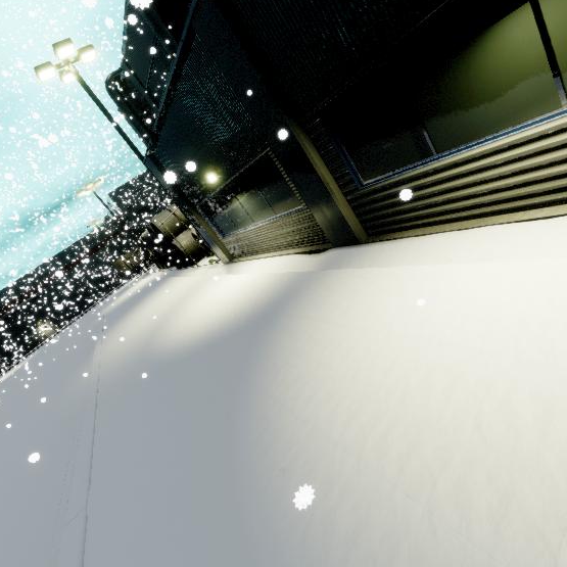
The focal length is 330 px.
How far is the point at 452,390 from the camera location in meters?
2.55

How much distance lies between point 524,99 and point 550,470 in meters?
3.63

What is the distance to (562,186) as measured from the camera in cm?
364

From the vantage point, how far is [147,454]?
15.0 feet

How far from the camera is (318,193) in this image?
649 centimetres

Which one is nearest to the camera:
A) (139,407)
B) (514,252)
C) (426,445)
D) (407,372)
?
(426,445)

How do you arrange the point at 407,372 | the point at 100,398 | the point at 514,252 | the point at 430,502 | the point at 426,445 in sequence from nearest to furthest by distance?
the point at 430,502 → the point at 426,445 → the point at 407,372 → the point at 514,252 → the point at 100,398

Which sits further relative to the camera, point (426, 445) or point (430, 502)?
point (426, 445)

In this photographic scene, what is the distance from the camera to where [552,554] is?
153 centimetres

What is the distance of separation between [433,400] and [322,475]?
1067 mm

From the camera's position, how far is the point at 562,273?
9.22ft

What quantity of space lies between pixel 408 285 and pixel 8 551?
290 inches

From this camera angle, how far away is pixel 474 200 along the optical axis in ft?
14.7

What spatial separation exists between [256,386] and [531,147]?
4.30 metres

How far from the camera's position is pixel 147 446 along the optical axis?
476cm

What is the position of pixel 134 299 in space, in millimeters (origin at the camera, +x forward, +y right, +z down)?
(23541, -10646, 1166)

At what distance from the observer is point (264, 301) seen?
6.84 meters

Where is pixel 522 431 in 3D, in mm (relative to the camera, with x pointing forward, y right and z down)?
(2011, 1484, 920)

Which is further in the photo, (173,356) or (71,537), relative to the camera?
(173,356)

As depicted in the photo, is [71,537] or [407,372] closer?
[407,372]

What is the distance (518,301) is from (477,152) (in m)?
2.19

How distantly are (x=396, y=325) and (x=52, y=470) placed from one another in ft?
25.5

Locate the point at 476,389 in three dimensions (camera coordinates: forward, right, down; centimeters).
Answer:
(241, 144, 79)
